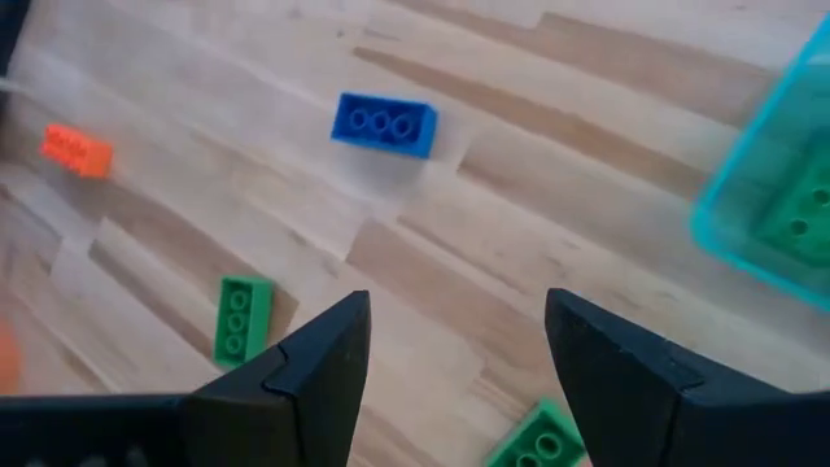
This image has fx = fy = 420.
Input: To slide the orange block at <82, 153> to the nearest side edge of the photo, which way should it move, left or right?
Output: left
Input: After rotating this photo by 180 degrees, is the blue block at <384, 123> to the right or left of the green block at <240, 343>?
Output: left
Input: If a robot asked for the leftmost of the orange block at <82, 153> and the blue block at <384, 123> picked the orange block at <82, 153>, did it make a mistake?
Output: no
